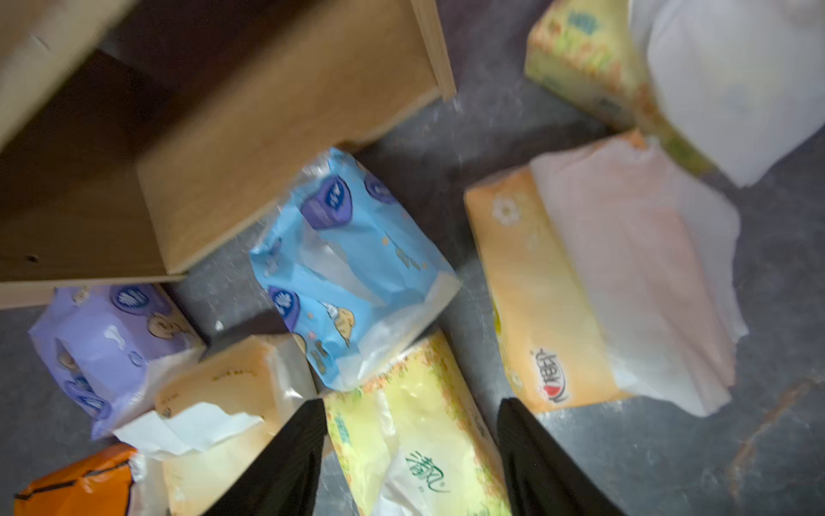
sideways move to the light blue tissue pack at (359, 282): left 0.029 m
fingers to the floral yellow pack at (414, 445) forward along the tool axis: 0.039 m
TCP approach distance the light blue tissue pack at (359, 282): 0.082 m
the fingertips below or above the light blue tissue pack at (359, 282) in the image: below
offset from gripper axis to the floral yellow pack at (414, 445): right 0.003 m, down 0.077 m
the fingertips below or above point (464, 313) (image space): below
